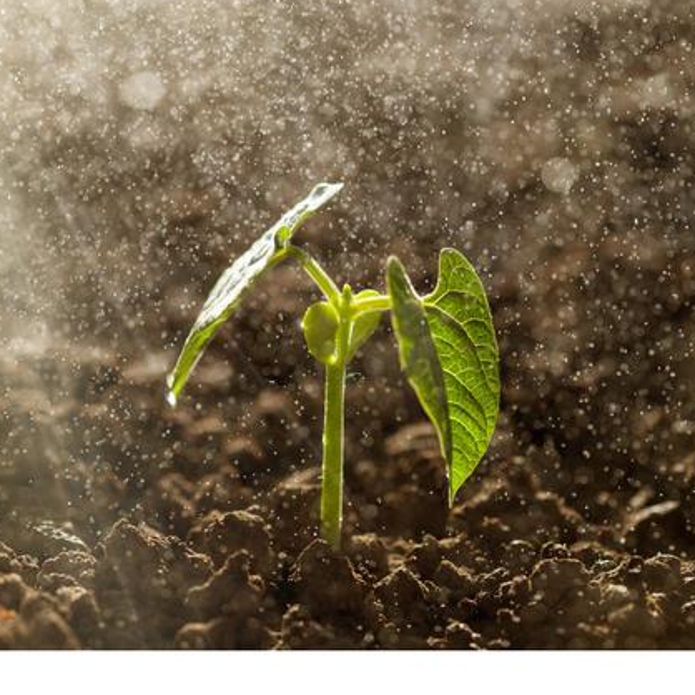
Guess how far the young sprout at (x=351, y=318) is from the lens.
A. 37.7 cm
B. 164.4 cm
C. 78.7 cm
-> A
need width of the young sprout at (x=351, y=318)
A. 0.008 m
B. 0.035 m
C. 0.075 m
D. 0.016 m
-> C
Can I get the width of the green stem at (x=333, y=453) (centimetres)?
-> 0.5 cm
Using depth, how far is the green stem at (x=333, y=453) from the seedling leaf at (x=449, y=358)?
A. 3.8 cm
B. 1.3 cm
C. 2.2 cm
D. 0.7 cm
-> A
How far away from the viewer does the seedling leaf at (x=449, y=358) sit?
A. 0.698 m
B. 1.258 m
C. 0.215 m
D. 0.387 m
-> D
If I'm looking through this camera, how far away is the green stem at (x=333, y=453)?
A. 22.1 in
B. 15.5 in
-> B
